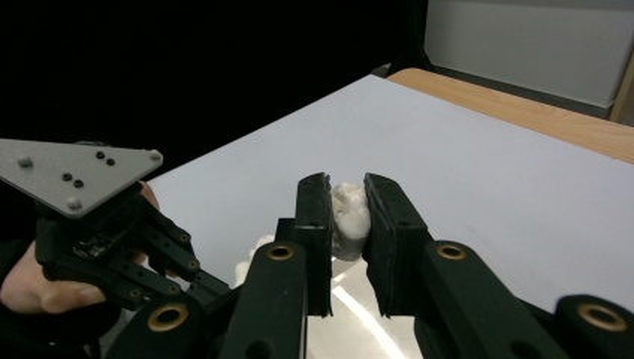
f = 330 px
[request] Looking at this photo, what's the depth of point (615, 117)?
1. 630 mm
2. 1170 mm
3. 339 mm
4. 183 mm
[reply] 2.
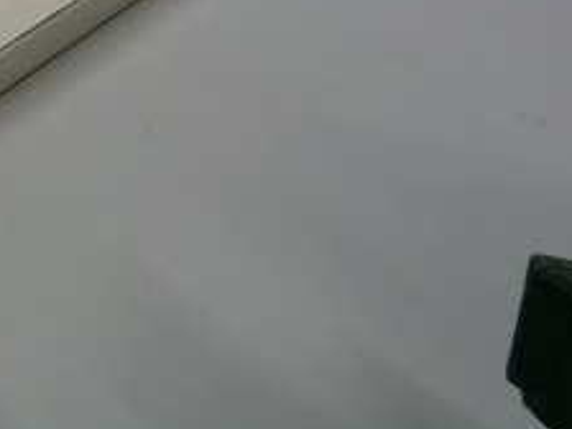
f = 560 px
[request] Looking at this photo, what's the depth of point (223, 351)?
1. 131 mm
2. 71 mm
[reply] 1.
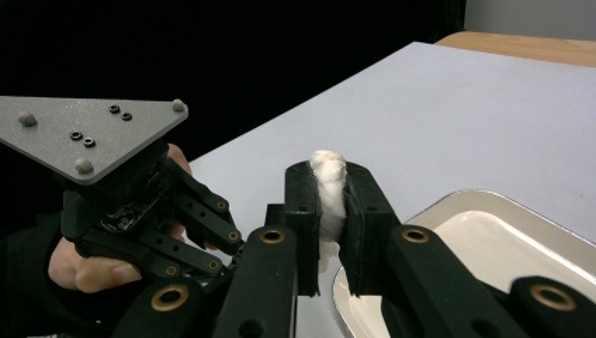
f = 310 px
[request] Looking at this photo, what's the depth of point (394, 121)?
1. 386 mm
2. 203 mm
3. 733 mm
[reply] 1.
